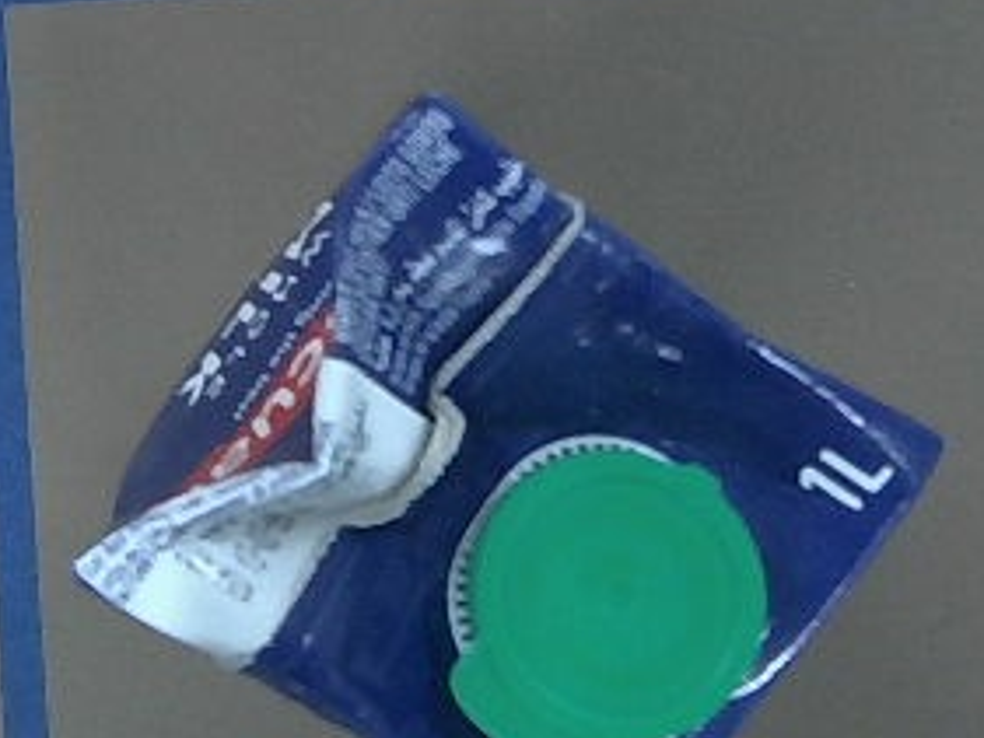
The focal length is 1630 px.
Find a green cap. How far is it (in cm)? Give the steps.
Position in the image: (618, 596)
Endpoints: (476, 525), (729, 694)
Size in pixels = sqrt((729 - 476)**2 + (694 - 525)**2) = 304 px
Real size ~ 3.1 cm
Distance = focal length * real size / size in pixels = 1630 * 3.1 / 304 = 16.6 cm
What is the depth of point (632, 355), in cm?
17.6
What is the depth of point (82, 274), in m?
0.37
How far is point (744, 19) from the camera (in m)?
0.37
